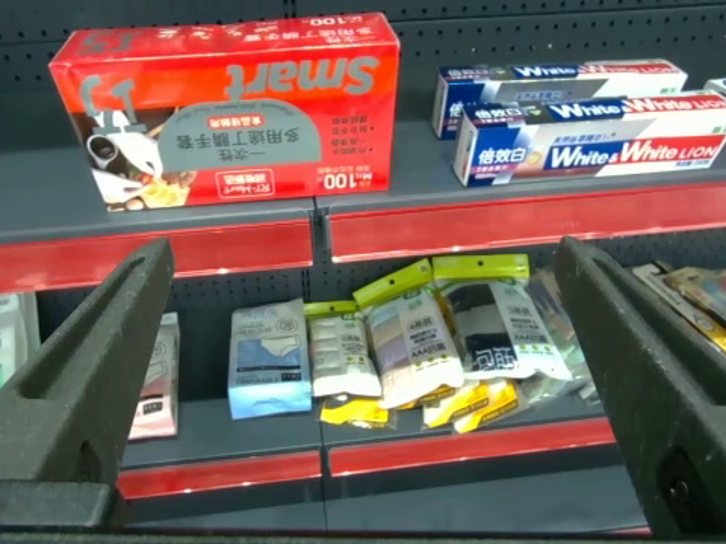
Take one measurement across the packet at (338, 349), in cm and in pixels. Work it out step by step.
Real span ≈ 9.1 cm
Edge pixels: (310, 353), (366, 347)
Apparent span = √((366 − 310)² + (353 − 347)²) = 56 px
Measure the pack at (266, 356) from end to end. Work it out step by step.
Real span ≈ 18.2 cm
Edge pixels: (262, 305), (272, 414)
Apparent span = √((272 − 262)² + (414 − 305)²) = 109 px
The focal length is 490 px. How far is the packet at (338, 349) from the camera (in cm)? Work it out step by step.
Depth = focal length × real span / apparent span = 490 × 9.1 / 56 = 79.6 cm
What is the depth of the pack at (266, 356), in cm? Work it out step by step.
Depth = focal length × real span / apparent span = 490 × 18.2 / 109 = 81.8 cm
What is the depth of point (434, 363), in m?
0.766
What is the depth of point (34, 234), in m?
0.399
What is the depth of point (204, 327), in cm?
85.6
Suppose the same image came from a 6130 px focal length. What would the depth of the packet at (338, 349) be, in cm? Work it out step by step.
Depth = focal length × real span / apparent span = 6130 × 9.1 / 56 = 996.1 cm
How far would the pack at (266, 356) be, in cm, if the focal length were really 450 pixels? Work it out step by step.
Depth = focal length × real span / apparent span = 450 × 18.2 / 109 = 75.1 cm
